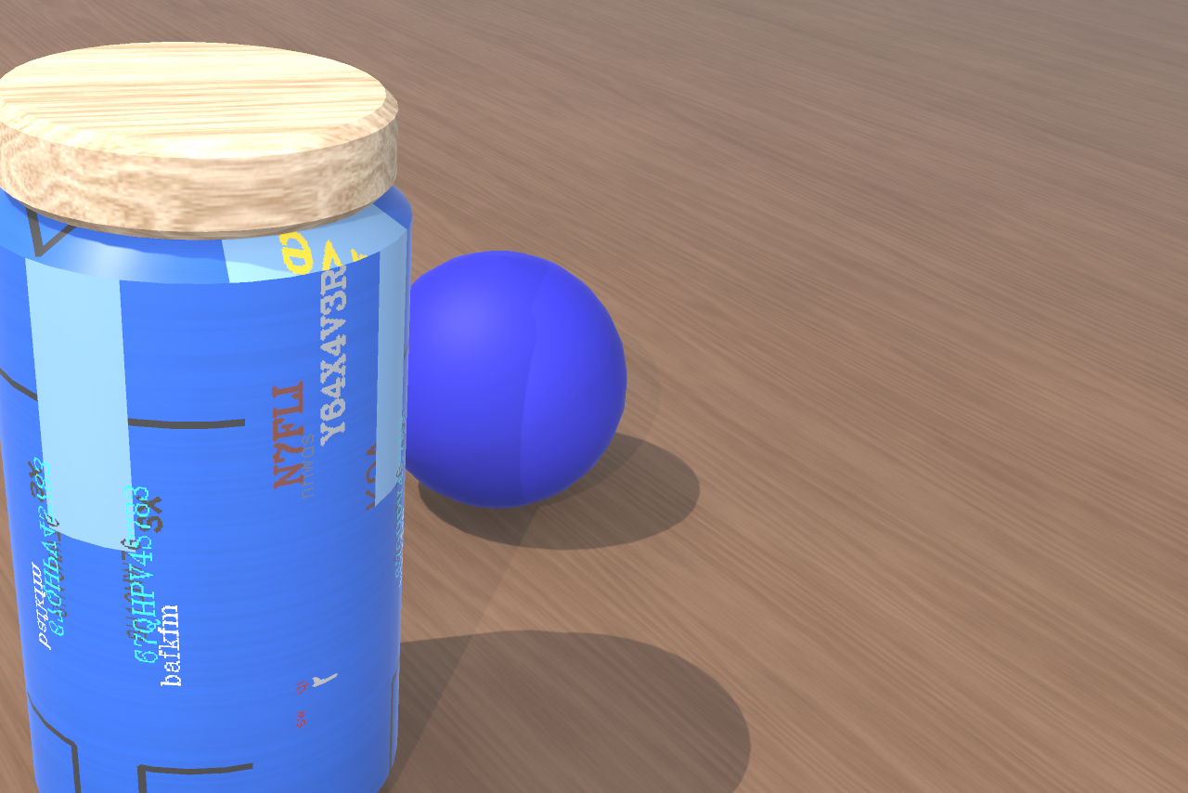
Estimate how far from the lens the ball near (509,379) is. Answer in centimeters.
approx. 35.9 cm

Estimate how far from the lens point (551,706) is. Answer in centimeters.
approx. 32.5 cm

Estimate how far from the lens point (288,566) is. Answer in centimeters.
approx. 24.5 cm

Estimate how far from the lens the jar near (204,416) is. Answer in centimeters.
approx. 22.8 cm

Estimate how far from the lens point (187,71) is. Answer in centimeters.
approx. 24.7 cm

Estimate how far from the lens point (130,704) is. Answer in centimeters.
approx. 25.1 cm

